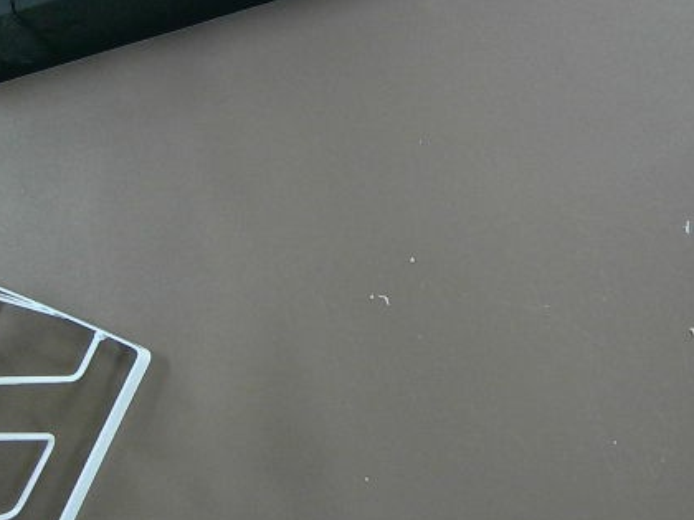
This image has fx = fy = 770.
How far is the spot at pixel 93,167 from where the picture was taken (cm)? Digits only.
45.2
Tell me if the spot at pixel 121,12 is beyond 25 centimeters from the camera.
yes
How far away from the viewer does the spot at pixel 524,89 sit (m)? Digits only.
0.426
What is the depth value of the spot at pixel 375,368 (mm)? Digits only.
403
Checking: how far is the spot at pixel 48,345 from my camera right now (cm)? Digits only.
43.1
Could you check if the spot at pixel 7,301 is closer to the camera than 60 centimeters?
yes
